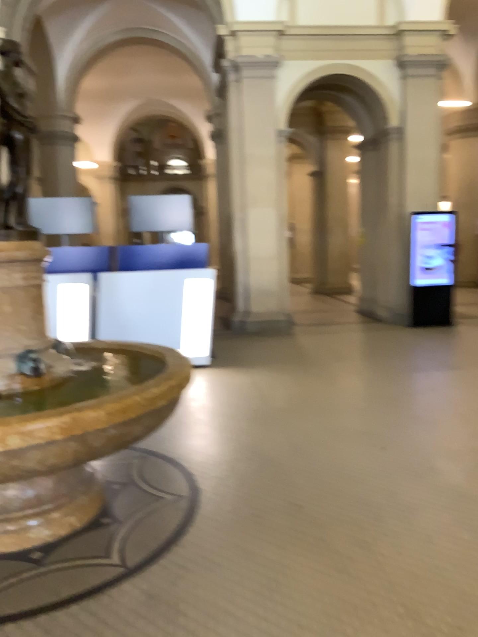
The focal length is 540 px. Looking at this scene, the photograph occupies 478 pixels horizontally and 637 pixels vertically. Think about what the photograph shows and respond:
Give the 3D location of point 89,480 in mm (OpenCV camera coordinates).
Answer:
(-849, 924, 3031)

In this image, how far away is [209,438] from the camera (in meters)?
3.99

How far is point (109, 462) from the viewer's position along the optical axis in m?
3.51

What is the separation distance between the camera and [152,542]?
263 centimetres

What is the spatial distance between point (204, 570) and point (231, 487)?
788 millimetres

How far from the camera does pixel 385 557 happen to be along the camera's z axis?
245cm

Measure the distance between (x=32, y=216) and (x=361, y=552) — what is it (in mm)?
2403

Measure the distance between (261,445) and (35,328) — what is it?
180cm

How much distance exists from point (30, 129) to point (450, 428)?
3.44 m

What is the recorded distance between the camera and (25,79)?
282cm

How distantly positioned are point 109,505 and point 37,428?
1.14 meters

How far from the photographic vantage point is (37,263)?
280cm

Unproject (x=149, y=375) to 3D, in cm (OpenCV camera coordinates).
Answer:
(-53, 35, 313)

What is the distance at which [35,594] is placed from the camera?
7.47ft

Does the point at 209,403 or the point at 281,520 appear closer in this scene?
the point at 281,520

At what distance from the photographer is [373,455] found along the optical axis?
3.57 meters

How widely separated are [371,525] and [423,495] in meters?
0.47

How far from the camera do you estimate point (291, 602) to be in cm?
217

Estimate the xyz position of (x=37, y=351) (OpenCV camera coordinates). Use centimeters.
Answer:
(-106, 18, 280)
